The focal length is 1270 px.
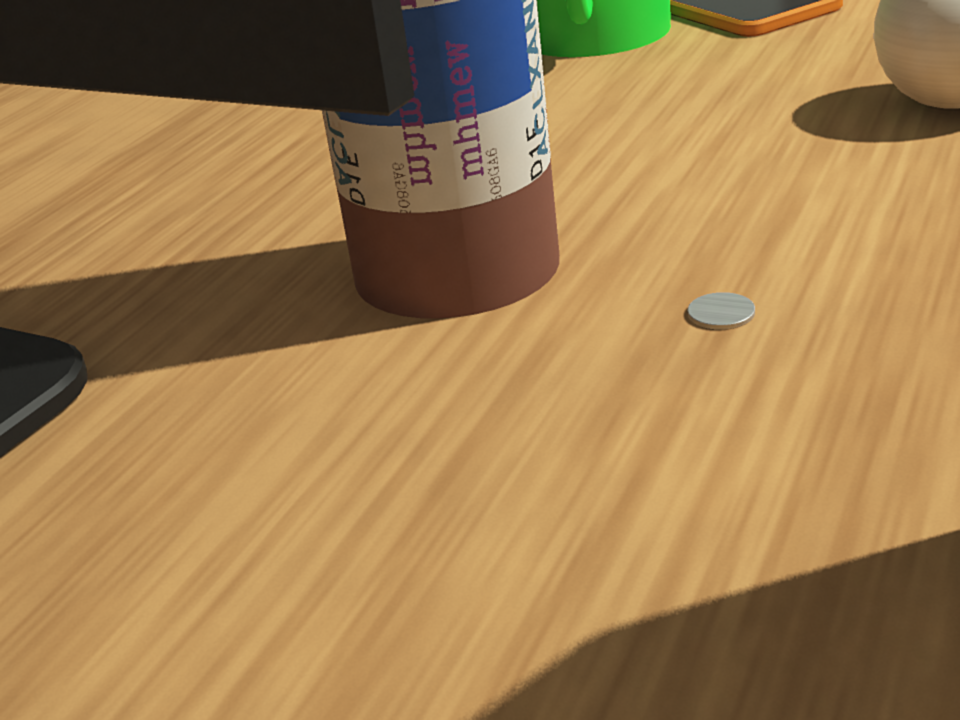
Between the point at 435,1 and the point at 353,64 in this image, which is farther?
the point at 435,1

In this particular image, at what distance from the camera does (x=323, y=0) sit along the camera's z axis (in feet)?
0.664

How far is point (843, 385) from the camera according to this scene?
14.70 inches

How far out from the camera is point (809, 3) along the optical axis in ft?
2.179

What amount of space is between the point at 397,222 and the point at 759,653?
197mm

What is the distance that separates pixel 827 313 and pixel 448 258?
0.125 metres

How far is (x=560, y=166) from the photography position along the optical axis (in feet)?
1.766

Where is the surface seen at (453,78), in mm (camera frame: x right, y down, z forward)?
(-8, -87, 394)

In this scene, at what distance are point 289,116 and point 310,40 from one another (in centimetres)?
43.5

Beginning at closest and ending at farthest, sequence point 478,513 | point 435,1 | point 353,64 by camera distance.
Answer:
point 353,64
point 478,513
point 435,1

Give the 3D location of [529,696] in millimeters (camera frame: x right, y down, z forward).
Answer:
(11, 75, 283)

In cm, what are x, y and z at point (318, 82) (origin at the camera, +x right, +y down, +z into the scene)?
(-2.7, -4.6, 21.1)

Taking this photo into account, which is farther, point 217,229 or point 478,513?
point 217,229

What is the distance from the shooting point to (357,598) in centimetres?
31.8

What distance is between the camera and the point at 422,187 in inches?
16.19

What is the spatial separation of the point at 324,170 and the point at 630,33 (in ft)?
0.626

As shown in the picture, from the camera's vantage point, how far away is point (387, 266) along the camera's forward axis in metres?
0.433

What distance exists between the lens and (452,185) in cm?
41.1

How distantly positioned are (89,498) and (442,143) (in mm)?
153

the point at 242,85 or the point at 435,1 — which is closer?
the point at 242,85

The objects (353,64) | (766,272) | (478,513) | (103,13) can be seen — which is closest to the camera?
(353,64)

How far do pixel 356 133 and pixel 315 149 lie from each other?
0.184 metres

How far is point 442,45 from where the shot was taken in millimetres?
388
